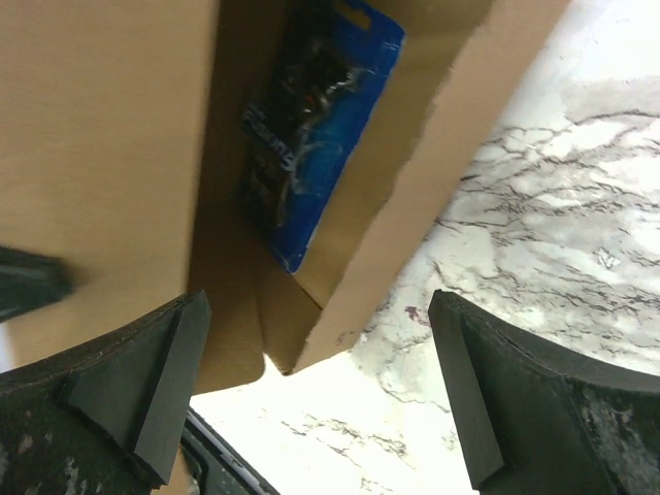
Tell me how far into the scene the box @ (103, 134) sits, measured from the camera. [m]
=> 0.106
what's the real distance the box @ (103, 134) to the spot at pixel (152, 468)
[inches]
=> 3.5
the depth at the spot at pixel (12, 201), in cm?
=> 10.5
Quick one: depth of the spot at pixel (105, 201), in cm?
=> 11.8
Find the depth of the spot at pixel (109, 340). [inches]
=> 3.9
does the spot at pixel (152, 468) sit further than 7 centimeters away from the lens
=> Yep
